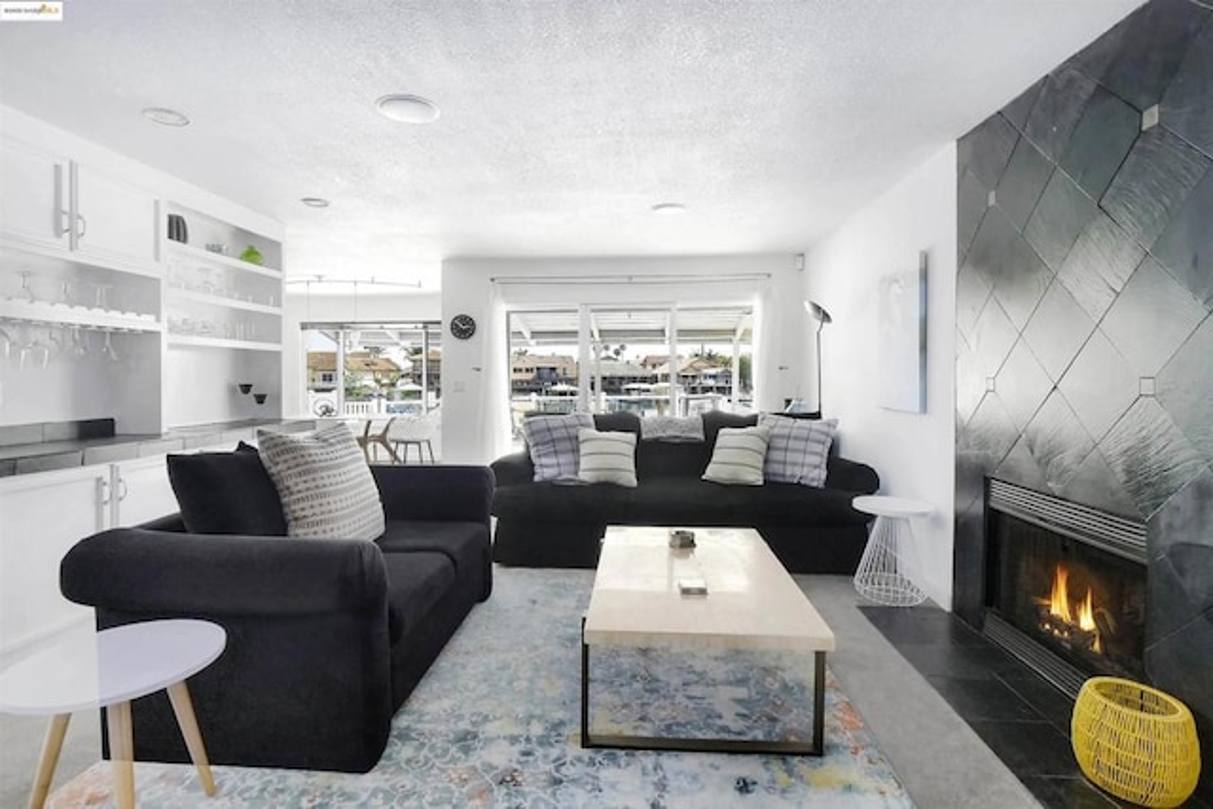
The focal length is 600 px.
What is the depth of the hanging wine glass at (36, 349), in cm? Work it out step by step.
Endpoints: (33, 327), (33, 365)
Real size ≈ 18.7 cm
Size in the image = 365 − 327 = 38 px
Distance from the camera = focal length × real size / size in the image = 600 × 18.7 / 38 = 295.3 cm
